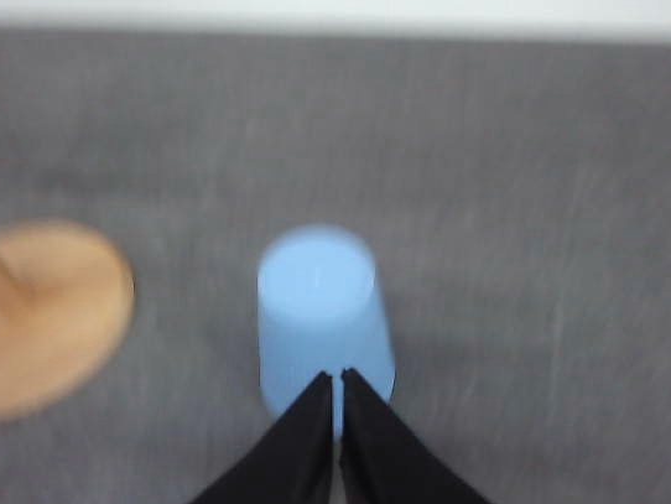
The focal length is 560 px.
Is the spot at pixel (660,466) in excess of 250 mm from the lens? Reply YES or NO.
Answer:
YES.
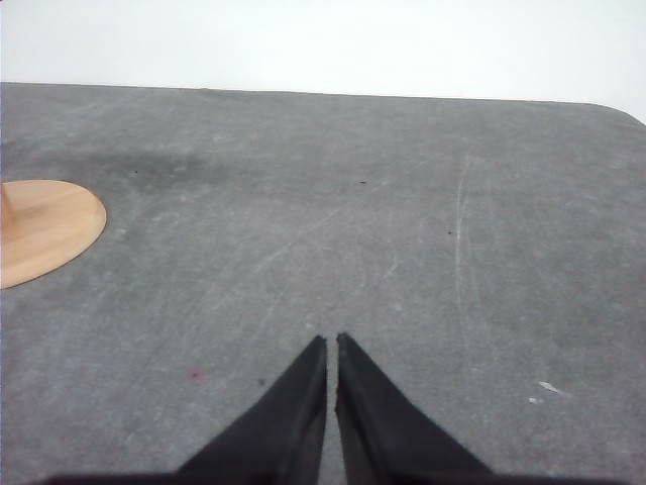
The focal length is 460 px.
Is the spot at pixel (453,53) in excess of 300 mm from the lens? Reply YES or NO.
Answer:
YES.
